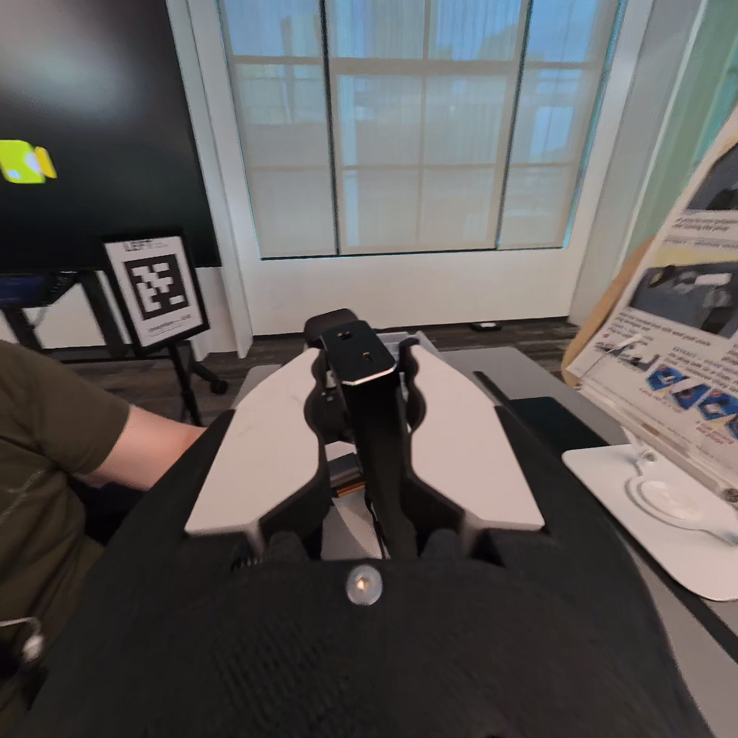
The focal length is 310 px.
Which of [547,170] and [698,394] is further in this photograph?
[547,170]

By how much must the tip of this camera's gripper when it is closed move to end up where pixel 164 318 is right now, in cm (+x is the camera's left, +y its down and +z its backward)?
(57.5, -13.5, -72.7)

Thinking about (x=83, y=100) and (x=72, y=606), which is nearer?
(x=72, y=606)

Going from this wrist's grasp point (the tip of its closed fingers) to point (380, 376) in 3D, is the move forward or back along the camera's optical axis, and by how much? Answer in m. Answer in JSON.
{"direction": "back", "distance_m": 0.025}

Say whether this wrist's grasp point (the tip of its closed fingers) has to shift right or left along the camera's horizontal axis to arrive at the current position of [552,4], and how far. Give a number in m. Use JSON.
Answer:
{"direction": "right", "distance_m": 1.380}

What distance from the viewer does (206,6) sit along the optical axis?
6.731 feet

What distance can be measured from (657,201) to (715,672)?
3.625 m

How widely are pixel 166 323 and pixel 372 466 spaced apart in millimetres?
952

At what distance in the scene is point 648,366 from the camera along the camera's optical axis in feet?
1.226

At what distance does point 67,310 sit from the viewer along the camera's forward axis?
8.377 feet

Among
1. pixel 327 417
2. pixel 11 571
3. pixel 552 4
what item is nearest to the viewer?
pixel 327 417

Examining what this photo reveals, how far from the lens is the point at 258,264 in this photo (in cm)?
278.2

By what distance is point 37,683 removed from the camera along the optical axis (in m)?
0.303

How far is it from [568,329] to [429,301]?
1.457 metres

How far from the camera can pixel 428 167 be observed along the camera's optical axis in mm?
2679

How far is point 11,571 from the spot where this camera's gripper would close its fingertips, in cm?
44.6

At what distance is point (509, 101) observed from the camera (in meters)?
2.551

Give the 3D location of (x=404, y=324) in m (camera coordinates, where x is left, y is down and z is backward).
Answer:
(-0.366, -0.453, -3.190)

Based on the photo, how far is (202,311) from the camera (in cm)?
98.6

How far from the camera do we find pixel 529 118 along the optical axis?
2.616 meters

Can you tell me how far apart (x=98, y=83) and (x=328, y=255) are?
1.869m

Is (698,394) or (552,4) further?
(552,4)

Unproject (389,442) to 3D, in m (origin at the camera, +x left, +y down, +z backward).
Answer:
(-0.010, 0.034, -0.141)

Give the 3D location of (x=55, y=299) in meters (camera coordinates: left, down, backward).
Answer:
(1.345, -0.299, -1.327)

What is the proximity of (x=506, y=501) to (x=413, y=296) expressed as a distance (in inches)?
123.28

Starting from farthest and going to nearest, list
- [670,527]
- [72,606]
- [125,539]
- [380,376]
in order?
[670,527], [72,606], [380,376], [125,539]

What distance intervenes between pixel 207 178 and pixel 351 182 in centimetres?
112.4
